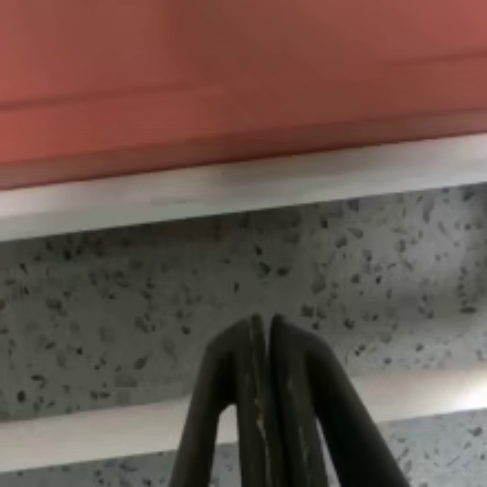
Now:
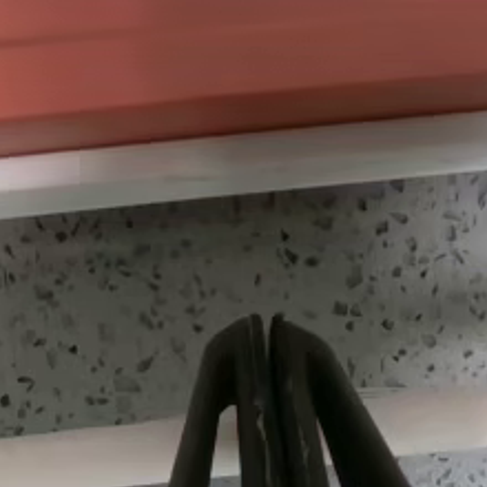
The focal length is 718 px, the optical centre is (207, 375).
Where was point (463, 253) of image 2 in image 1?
[412, 262]
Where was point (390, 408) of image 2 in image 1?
hidden
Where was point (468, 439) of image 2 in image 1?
[407, 409]
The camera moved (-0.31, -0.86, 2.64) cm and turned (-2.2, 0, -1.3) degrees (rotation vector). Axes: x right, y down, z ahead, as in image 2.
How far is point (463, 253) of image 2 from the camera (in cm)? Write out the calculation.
In image 1: (412, 262)
Lens distortion: small
Corrected for the turn = (412, 262) rotated by (2.2, 0, 1.3) degrees = (416, 238)
Disparity in x = 416 - 463 = -47 px
Pixels from centre = 416 - 207 = 209 px
Depth = (focal length * move right - pixels from centre * move ahead) / disparity = (718 * (-0.31) - 209 * 2.64) / (-47) = (-222.58 - 551.76) / (-47) = -774.34 / (-47) = 16.5 cm
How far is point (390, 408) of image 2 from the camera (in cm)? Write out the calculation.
In image 1: hidden, so can't triangulate
Depth ~ 12.3 cm
